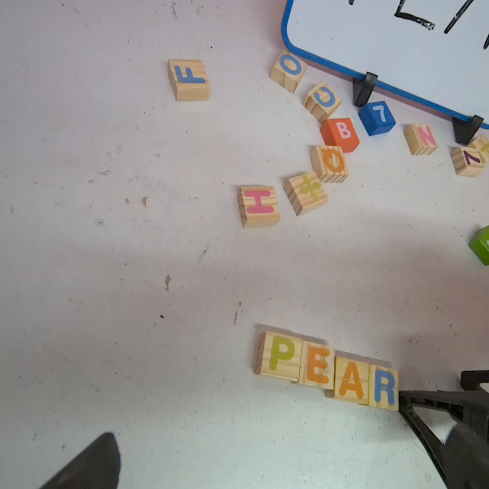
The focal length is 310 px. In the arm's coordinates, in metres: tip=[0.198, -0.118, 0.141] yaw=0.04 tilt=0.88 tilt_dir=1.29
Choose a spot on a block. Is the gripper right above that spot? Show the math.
Block: pixel (352, 382)
Spot straight below the gripper: (199, 421)
Error right in the picture ≈ 0.112 m
Error up in the picture ≈ 0.024 m
Picture right, in the arm's axes = (cos(yaw), sin(yaw)) = (cos(0.04), sin(0.04)) = (0.999, 0.040)
Picture up, in the arm's axes = (-sin(yaw), cos(yaw)) = (-0.040, 0.999)
Move = error right × picture right + error up × picture up = 0.112 × (0.999, 0.040) + 0.024 × (-0.040, 0.999) = (0.111, 0.028) m
Goal = tip + move = (0.198, -0.118) + (0.111, 0.028) = (0.309, -0.090) m
Distance to move = √(0.111² + 0.028²) = 0.114 m
Lined up (within 0.02 m)? 0.114 ≥ 0.02, so no
